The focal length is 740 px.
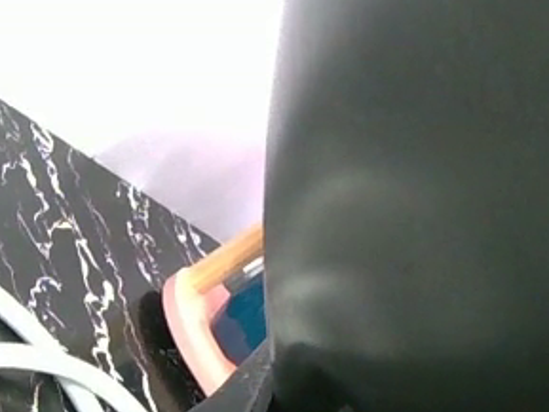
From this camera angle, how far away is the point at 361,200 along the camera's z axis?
76 mm

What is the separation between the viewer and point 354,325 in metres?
0.08

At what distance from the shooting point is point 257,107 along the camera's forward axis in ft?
2.69

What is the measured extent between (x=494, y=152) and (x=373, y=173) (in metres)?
0.02

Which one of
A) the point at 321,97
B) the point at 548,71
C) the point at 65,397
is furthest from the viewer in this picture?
the point at 65,397

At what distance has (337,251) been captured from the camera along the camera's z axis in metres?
0.08

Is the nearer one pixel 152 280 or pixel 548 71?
pixel 548 71

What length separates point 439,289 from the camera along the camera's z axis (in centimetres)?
6.7

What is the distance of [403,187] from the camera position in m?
0.07

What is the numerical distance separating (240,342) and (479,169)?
635 mm

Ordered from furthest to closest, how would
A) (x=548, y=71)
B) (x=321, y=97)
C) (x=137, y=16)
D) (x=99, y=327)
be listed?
(x=137, y=16) > (x=99, y=327) > (x=321, y=97) > (x=548, y=71)

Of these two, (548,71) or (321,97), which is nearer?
(548,71)

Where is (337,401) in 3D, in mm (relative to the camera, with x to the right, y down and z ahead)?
(8, 23, 87)

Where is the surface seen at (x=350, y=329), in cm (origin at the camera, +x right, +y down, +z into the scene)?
(0.8, 1.4, 8.0)

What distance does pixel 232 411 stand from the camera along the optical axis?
0.10 meters

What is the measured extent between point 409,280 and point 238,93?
28.99 inches

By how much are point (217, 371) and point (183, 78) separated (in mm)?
290

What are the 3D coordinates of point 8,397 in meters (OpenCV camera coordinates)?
(-0.155, 0.113, 0.445)

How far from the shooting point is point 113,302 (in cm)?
62.8

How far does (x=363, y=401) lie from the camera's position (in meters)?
0.08

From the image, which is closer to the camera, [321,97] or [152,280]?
[321,97]

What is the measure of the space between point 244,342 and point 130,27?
29.9 cm

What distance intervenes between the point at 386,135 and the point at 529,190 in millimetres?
18
